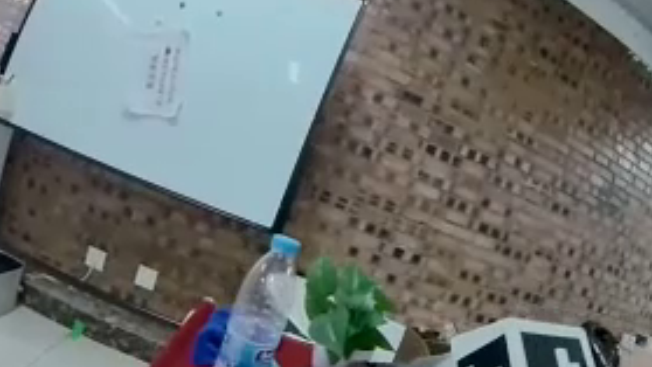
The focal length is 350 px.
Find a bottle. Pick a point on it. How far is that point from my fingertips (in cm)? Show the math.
Where the fingertips would meet: pixel (390, 357), depth ≈ 11.0 cm
Bottle: pixel (260, 314), depth ≈ 37.9 cm
Forward = object depth − fingertip depth = 37.9 − 11.0 = 26.9 cm
Right of the fingertips ≈ -12.8 cm
Down from the fingertips ≈ 8.2 cm
Straight-line distance = √(forward² + right² + down²) = √(26.9² + (-12.8)² + 8.2²) = 30.9 cm
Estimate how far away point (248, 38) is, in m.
1.120
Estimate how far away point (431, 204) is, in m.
1.591
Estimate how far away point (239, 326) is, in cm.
37.5
